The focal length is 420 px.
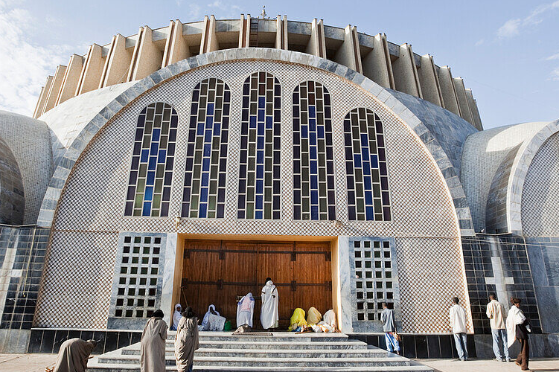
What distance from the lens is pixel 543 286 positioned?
10142mm

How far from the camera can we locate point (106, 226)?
10.2 m

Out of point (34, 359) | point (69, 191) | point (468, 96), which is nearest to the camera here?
point (34, 359)

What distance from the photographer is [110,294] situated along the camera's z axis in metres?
9.70

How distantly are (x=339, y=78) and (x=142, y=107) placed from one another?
217 inches

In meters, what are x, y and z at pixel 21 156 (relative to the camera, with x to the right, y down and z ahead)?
(-7.28, -0.84, 11.82)

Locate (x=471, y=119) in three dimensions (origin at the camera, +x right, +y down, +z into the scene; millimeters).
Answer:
(8571, -3000, 18844)

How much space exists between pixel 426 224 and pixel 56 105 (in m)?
15.0

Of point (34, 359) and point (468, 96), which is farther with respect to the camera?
point (468, 96)

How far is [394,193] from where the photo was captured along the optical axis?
10826 millimetres

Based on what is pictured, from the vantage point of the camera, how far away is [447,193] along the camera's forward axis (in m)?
10.8

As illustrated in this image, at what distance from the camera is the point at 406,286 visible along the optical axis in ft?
33.2

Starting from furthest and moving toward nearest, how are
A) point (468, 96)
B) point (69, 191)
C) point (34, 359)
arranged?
point (468, 96), point (69, 191), point (34, 359)

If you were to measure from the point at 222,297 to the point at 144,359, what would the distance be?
15.2 feet

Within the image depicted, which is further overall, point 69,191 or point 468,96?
point 468,96

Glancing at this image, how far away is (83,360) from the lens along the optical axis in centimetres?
646

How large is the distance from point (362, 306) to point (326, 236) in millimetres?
1779

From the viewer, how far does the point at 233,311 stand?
35.1ft

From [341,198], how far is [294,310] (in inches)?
118

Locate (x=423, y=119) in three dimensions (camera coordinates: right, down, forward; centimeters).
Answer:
(494, -231, 1450)

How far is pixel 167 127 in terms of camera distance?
11210 mm

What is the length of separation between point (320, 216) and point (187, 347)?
481 cm

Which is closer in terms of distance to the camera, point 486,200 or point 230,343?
point 230,343
